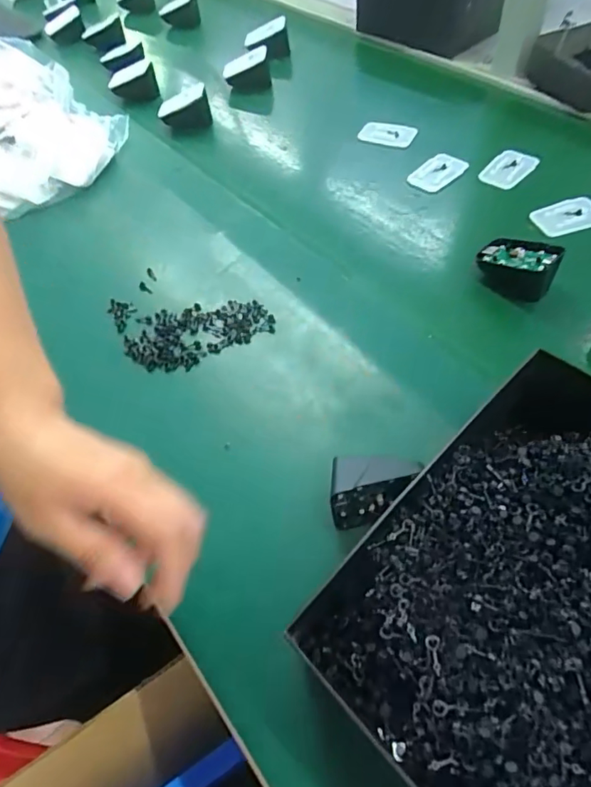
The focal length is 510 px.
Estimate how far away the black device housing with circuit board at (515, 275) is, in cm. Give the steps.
Endpoints: (475, 257), (563, 257)
Real size ≈ 8.0 cm
Apparent size = 563 - 475 = 88 px
Distance = focal length · real size / apparent size = 510 · 8.0 / 88 = 46.4 cm
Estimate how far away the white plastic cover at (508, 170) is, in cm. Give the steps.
Endpoints: (478, 177), (539, 160)
Real size ≈ 7.2 cm
Apparent size = √((539 - 478)² + (177 - 160)²) = 63 px
Distance = focal length · real size / apparent size = 510 · 7.2 / 63 = 58.3 cm
